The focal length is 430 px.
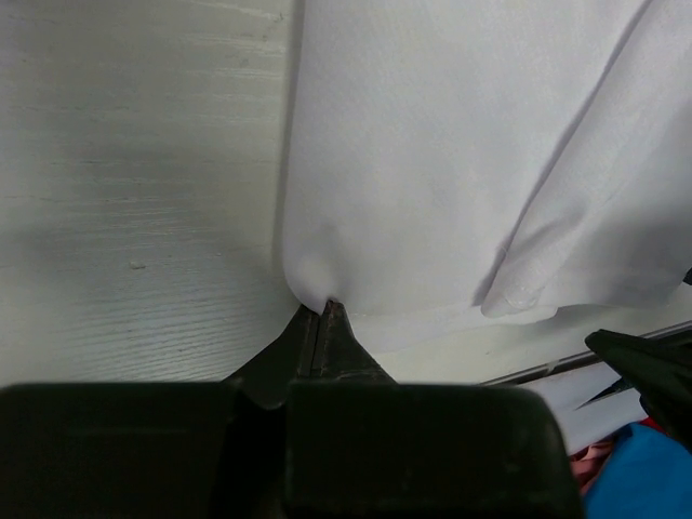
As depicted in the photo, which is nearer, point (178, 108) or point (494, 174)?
point (178, 108)

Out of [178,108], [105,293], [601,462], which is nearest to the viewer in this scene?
[178,108]

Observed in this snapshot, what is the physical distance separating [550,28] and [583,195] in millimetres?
66

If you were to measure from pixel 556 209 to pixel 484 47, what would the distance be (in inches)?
2.96

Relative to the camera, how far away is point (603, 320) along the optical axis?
0.895 feet

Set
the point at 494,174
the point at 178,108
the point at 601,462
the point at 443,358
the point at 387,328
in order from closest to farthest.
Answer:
the point at 178,108 < the point at 494,174 < the point at 387,328 < the point at 443,358 < the point at 601,462

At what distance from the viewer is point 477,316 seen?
0.636 feet

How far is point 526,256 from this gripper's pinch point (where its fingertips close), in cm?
8.3

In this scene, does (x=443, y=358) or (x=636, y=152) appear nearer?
(x=636, y=152)

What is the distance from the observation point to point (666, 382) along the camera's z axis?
164 millimetres

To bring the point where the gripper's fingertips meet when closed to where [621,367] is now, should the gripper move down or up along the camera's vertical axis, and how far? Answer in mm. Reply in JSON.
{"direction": "down", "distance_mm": 27}

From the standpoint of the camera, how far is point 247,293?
0.429ft

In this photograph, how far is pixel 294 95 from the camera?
0.093m

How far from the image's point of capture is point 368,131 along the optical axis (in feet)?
0.349

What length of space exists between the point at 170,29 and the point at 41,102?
2.7cm

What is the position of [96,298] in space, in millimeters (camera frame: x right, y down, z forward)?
(-63, 9, 111)

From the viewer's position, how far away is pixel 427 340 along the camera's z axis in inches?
7.58

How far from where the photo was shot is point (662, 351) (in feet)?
0.544

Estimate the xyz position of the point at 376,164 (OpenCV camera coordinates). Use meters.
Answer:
(0.010, -0.027, 0.114)

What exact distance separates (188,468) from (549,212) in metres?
0.155

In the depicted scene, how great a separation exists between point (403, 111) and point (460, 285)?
0.085m

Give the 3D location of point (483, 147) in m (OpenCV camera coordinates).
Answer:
(0.043, -0.034, 0.126)

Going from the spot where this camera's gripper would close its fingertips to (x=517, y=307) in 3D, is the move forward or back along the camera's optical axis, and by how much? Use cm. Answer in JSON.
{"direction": "forward", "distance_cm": 3.1}

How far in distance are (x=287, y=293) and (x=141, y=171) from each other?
0.199 ft

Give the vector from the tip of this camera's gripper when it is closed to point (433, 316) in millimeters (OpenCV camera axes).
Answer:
(45, 5, 28)

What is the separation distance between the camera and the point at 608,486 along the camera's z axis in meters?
0.596

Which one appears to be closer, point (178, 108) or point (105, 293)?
point (178, 108)
